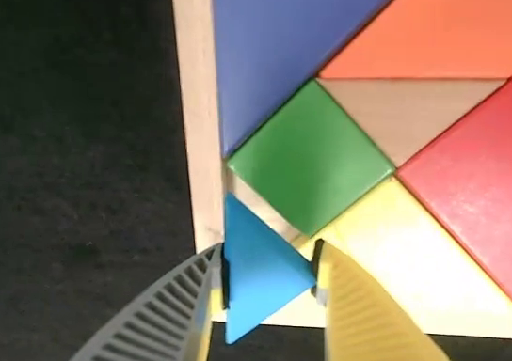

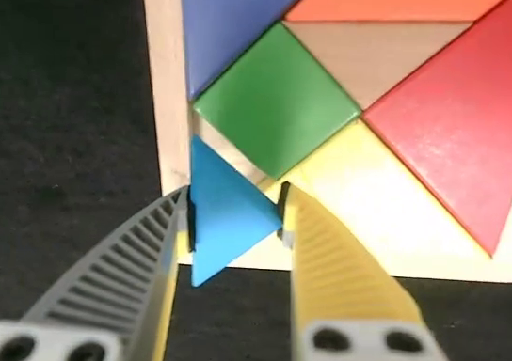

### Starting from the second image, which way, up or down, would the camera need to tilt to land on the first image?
up

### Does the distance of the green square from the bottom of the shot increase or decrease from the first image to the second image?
increase

